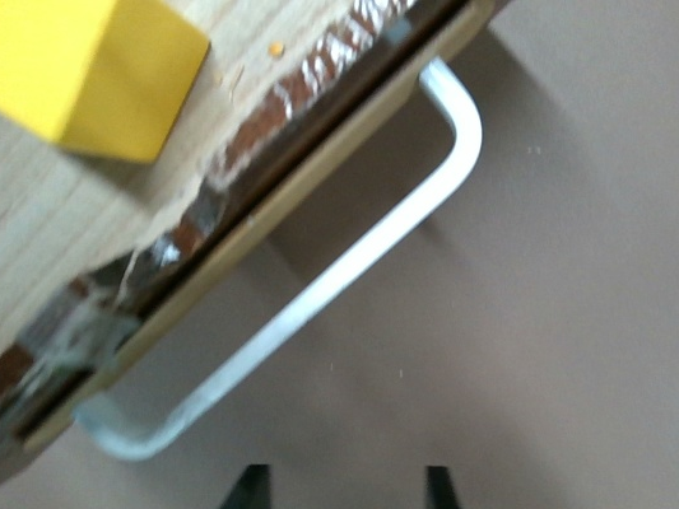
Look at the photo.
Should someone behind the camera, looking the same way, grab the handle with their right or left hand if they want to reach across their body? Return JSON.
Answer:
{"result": "right"}
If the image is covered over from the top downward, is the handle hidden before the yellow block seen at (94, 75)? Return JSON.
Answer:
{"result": "no"}
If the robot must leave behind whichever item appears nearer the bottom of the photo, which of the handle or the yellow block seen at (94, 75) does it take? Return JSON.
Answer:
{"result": "the yellow block"}
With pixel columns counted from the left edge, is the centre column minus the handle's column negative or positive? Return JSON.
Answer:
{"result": "positive"}
